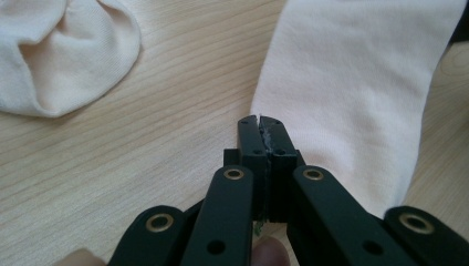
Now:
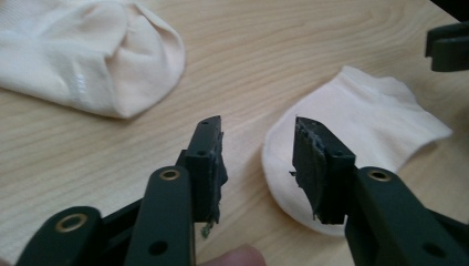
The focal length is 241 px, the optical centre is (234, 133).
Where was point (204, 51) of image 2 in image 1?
[167, 32]
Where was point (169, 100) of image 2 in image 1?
[117, 92]
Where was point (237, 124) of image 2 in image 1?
[201, 117]
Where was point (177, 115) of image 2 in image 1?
[125, 110]
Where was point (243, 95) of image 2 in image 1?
[212, 82]
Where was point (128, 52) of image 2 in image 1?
[65, 37]
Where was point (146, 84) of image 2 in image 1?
[87, 75]
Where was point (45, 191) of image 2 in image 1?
out of view
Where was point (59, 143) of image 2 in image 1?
out of view
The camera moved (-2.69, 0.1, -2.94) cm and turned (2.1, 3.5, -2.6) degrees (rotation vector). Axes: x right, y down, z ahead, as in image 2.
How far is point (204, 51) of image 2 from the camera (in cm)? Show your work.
Same point in image 1: (167, 32)
Lens distortion: small
Corrected for the turn = (167, 32) rotated by (-2.1, -3.5, 2.6) degrees = (156, 37)
Parallax in x = 156 - 204 = -48 px
Pixels from centre = 156 - 234 = -78 px
Depth = (focal length * move right - pixels from centre * move ahead) / parallax = (241 * (-2.69) - (-78) * (-2.94)) / (-48) = (-648.29 - 229.32) / (-48) = -877.61 / (-48) = 18.3 cm
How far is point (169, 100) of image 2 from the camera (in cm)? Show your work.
Same point in image 1: (117, 92)
Lens distortion: small
Corrected for the turn = (117, 92) rotated by (-2.1, -3.5, 2.6) degrees = (101, 94)
Parallax in x = 101 - 169 = -68 px
Pixels from centre = 101 - 234 = -133 px
Depth = (focal length * move right - pixels from centre * move ahead) / parallax = (241 * (-2.69) - (-133) * (-2.94)) / (-68) = (-648.29 - 391.02) / (-68) = -1039.31 / (-68) = 15.3 cm
